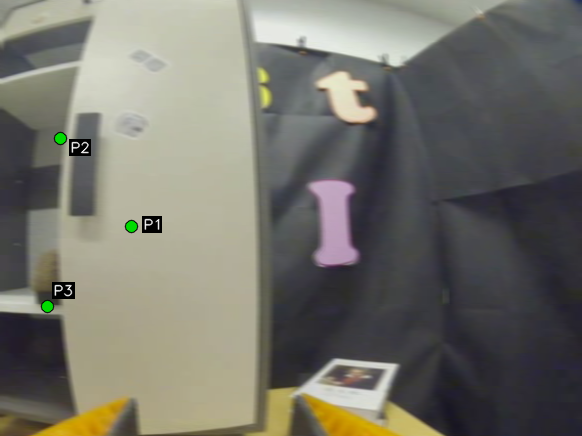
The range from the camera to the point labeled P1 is 357 millimeters.
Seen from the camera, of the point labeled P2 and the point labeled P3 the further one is the point labeled P2.
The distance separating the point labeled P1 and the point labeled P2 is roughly 506 millimeters.
